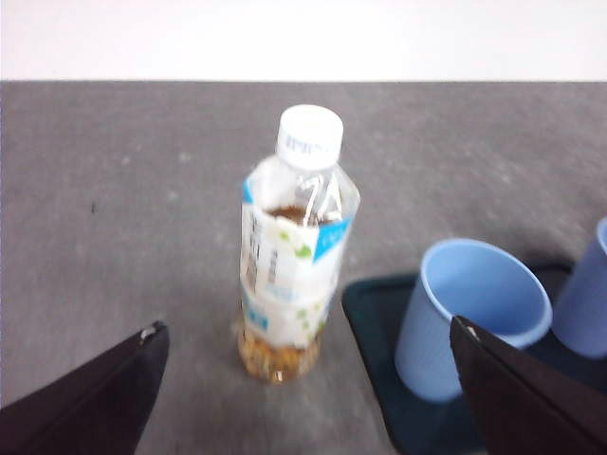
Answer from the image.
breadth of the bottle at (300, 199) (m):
0.056
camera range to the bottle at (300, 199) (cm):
20.8
